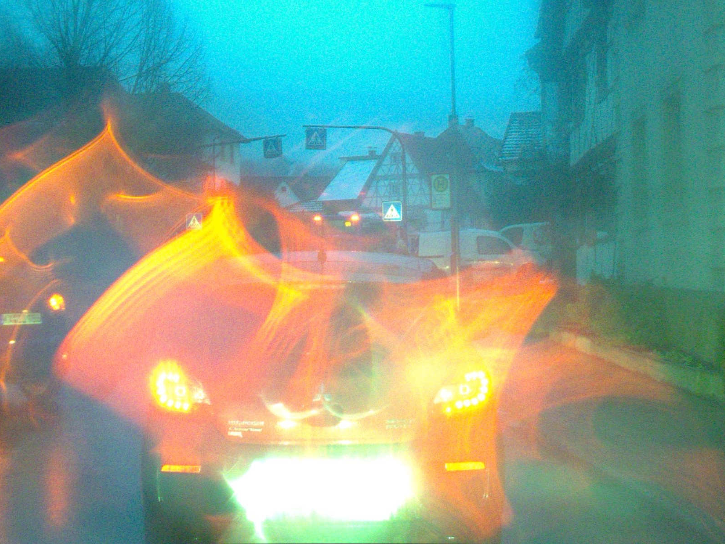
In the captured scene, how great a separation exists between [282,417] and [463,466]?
77 cm

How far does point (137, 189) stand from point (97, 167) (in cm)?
1584

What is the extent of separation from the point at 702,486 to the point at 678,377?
5.67 meters

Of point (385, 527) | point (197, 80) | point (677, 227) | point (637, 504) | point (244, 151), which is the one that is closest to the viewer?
point (385, 527)

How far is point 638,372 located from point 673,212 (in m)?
2.16

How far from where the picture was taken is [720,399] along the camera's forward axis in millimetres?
13756

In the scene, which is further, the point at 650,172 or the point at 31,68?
the point at 31,68

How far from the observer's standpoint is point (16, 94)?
114 ft

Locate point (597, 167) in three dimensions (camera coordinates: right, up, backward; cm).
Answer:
(434, 191, -2871)

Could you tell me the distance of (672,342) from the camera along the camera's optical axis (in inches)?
705

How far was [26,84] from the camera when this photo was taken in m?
34.7

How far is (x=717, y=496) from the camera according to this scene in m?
9.24

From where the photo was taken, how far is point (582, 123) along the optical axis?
32.8m

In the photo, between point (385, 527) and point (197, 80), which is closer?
point (385, 527)

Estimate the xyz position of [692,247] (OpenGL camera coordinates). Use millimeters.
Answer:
(3576, 264, -16899)

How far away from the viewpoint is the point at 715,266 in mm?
15718

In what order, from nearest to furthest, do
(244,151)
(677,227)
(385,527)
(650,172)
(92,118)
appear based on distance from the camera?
(385,527) < (677,227) < (650,172) < (92,118) < (244,151)

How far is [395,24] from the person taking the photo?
6.09 meters

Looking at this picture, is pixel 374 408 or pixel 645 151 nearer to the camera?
pixel 374 408

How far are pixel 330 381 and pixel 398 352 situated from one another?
30 centimetres

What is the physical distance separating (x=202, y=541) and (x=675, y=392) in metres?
9.45

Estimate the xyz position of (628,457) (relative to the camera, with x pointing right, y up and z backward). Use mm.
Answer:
(1844, -1280, -10820)

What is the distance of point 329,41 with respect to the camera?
20.9 ft
